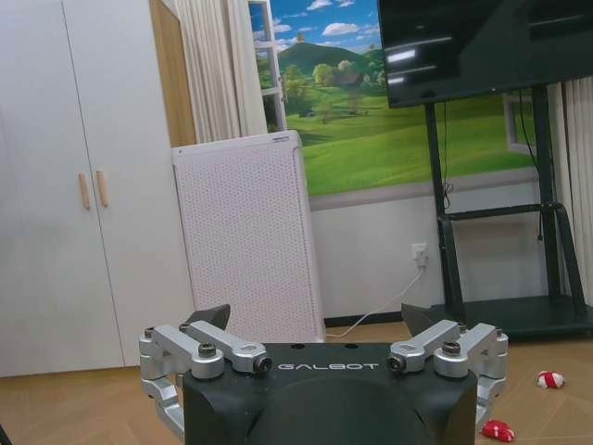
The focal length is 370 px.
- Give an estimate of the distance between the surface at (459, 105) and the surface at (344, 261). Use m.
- 1.04 m
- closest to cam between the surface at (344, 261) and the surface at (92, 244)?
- the surface at (92, 244)
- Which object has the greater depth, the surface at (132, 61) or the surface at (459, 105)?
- the surface at (459, 105)
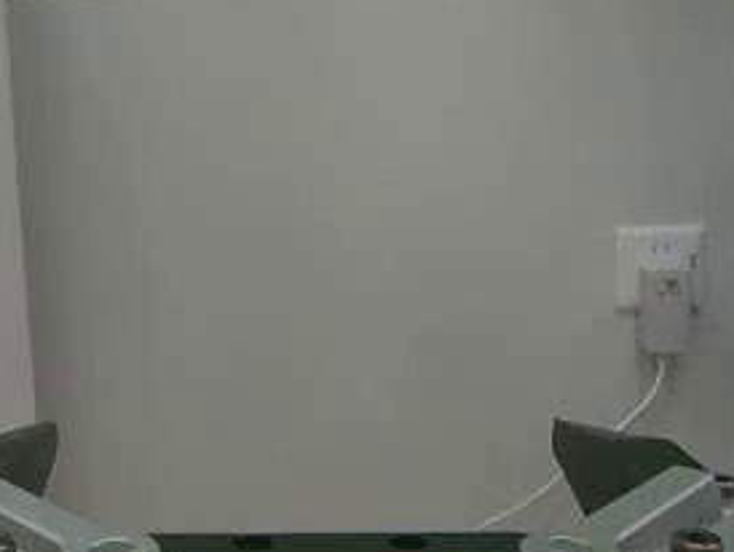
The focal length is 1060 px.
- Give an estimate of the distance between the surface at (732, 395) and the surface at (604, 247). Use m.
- 0.20 m
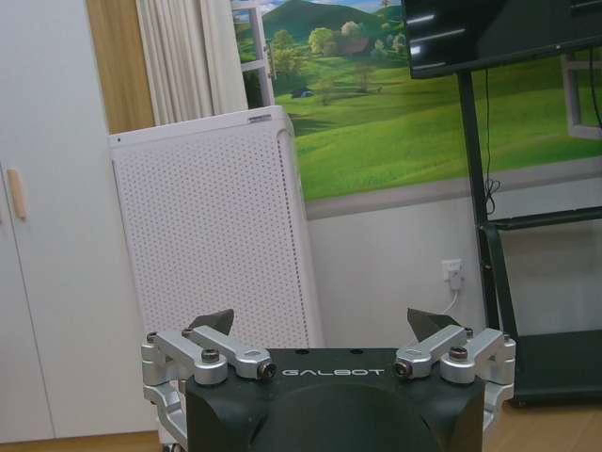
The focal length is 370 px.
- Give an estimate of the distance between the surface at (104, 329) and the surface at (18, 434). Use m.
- 0.50 m
